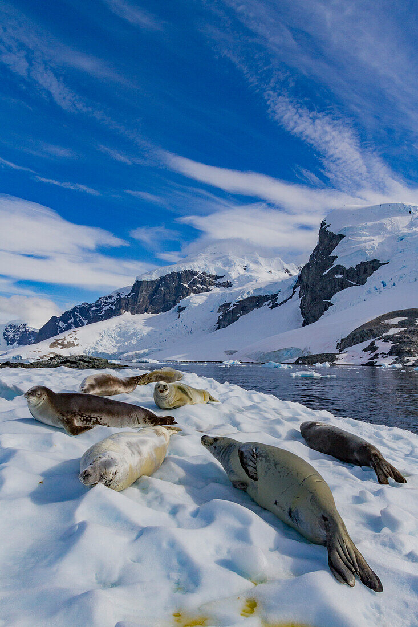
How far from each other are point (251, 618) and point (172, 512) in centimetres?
119

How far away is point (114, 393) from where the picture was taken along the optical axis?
7.76 metres

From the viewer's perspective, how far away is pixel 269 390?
16.4 meters

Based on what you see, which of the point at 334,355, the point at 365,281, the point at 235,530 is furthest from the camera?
the point at 365,281

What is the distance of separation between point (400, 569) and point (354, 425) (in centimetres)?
587

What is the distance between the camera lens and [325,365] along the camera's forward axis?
36906mm

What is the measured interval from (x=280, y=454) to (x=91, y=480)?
6.19 ft

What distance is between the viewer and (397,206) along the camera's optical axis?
7281 centimetres

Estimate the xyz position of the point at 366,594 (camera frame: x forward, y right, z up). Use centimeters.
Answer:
(224, 102, -183)

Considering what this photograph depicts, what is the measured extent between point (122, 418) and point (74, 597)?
3.35m

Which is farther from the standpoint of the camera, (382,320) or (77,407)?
(382,320)

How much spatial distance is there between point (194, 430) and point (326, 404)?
28.0 feet

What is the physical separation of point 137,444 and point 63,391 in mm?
3958

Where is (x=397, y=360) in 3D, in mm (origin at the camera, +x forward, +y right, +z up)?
(34062, 18710, -4663)

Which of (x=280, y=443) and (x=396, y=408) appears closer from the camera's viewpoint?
(x=280, y=443)

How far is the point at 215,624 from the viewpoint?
1.87 meters

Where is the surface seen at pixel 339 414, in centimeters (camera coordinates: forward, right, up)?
(1059, 401, -312)

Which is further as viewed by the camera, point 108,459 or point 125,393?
point 125,393

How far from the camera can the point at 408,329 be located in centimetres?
3872

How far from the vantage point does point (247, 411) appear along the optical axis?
24.5 ft

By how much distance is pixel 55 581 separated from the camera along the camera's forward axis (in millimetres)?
1965

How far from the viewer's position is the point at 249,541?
2645 mm

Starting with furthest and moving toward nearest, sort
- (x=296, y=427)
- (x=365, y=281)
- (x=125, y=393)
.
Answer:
1. (x=365, y=281)
2. (x=125, y=393)
3. (x=296, y=427)
